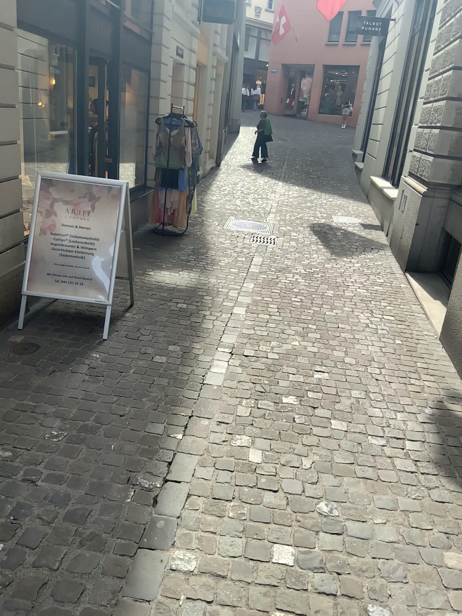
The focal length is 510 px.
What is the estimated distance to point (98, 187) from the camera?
380 cm

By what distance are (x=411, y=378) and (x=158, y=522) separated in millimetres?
2244

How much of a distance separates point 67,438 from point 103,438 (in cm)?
17

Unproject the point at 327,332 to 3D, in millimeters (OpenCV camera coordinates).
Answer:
(805, 255, 4238)

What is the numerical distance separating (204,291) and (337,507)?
9.41 ft

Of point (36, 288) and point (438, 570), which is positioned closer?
point (438, 570)

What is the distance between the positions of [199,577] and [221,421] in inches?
41.9

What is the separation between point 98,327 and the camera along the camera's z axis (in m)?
3.84

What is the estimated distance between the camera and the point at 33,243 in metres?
3.72

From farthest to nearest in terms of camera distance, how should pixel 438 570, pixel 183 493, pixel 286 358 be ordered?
pixel 286 358 → pixel 183 493 → pixel 438 570

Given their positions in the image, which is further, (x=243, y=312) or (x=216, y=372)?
(x=243, y=312)

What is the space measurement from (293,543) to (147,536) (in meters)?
0.58

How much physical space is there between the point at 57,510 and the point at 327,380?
195cm

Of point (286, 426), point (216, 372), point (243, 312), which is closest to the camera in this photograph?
point (286, 426)

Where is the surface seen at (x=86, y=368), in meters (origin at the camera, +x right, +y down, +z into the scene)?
(-0.91, 0.42, 3.23)

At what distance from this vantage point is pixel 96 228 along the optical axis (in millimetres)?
3764

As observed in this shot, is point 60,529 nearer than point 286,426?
Yes

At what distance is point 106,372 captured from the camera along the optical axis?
3209 millimetres

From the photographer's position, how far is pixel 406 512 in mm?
2264

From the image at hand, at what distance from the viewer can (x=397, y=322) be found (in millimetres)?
4734

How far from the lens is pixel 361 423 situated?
2.94m

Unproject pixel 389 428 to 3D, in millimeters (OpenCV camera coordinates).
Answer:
(911, 725, 2918)

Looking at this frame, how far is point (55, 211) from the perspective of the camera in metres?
3.75
